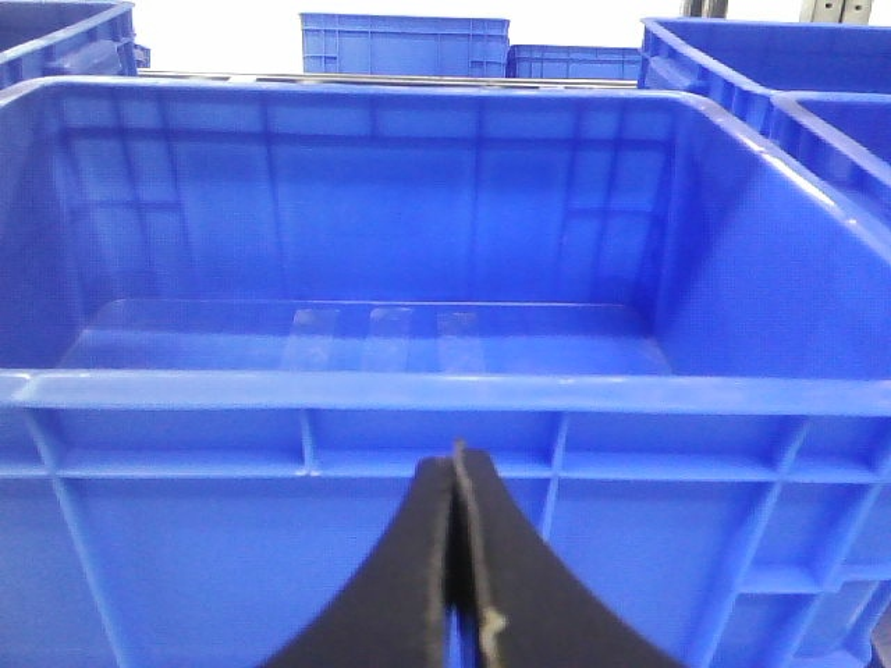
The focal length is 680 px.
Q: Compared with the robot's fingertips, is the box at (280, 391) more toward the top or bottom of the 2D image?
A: top
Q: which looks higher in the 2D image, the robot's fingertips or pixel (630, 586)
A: the robot's fingertips
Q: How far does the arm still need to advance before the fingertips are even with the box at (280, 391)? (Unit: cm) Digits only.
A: 6.0
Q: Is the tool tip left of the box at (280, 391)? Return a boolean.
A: false
